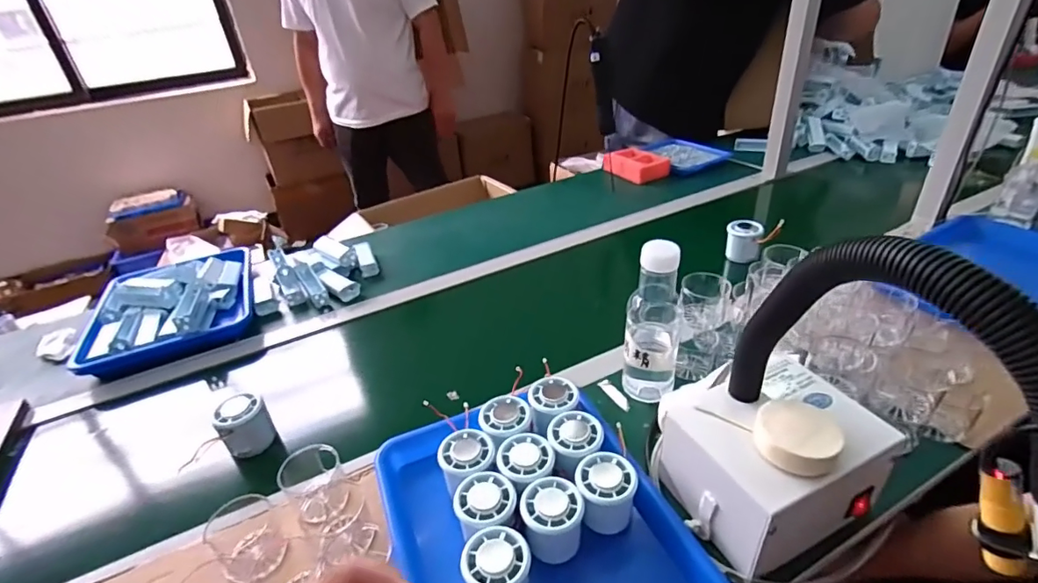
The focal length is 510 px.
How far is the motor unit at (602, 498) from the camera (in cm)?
49.8
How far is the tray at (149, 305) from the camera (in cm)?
90.3
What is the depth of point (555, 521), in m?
0.455
